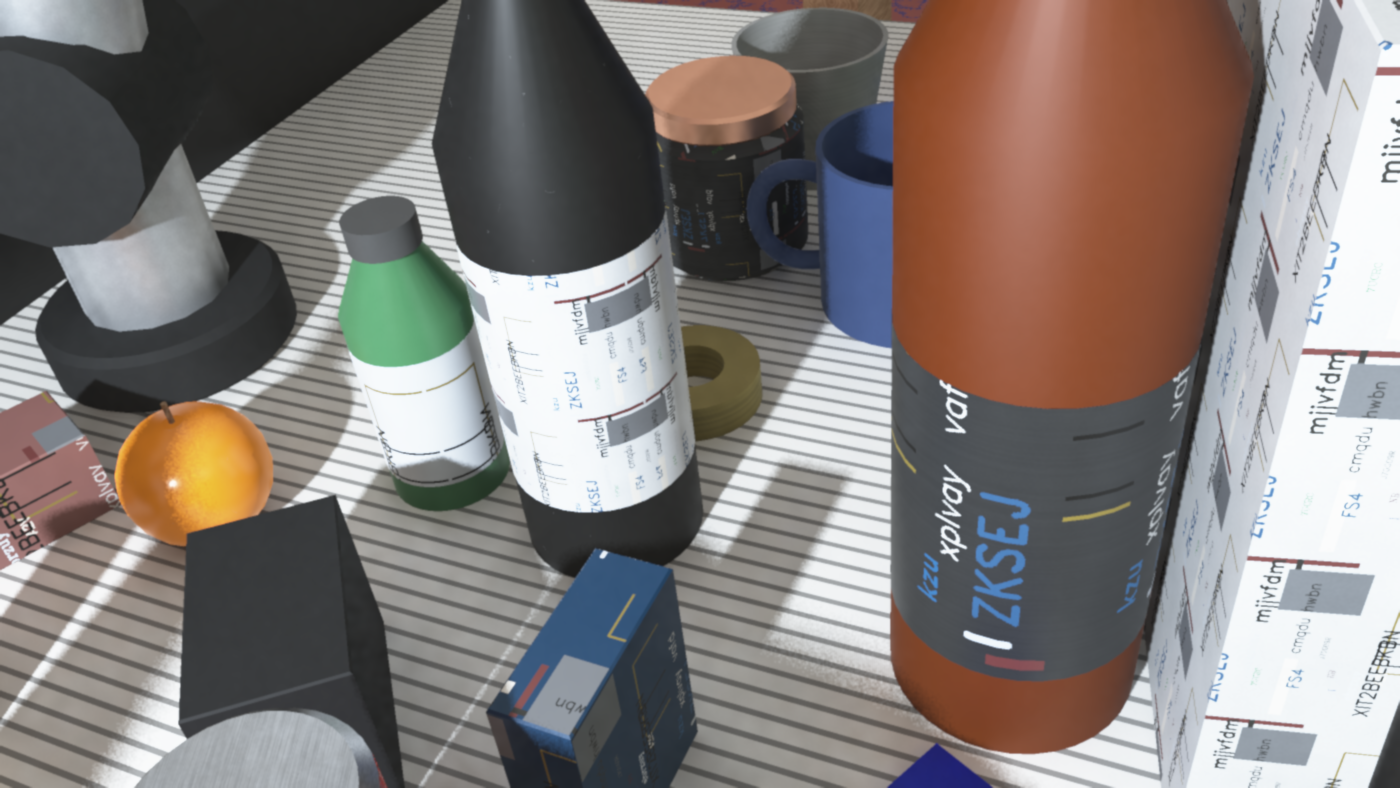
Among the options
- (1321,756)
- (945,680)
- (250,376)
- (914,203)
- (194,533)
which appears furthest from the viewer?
(250,376)

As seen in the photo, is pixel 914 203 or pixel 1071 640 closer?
pixel 914 203

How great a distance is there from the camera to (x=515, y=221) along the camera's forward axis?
402 mm

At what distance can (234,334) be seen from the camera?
2.046 ft

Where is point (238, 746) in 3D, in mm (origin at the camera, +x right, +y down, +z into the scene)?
(-115, 88, 310)

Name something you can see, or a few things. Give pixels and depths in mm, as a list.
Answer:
- jar (723, 160): 619 mm

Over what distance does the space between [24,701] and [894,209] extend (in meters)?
0.39

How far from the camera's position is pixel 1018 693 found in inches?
16.01

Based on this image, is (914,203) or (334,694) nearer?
(914,203)

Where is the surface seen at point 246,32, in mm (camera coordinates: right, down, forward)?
(-307, -244, 837)

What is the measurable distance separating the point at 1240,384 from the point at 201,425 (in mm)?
403

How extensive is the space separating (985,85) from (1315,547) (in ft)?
0.45

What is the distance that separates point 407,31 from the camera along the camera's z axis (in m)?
0.99

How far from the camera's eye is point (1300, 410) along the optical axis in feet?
0.91

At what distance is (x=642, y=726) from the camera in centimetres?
39.4

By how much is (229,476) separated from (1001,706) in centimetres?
32.3

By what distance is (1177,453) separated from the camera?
1.207 ft

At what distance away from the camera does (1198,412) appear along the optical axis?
0.38m
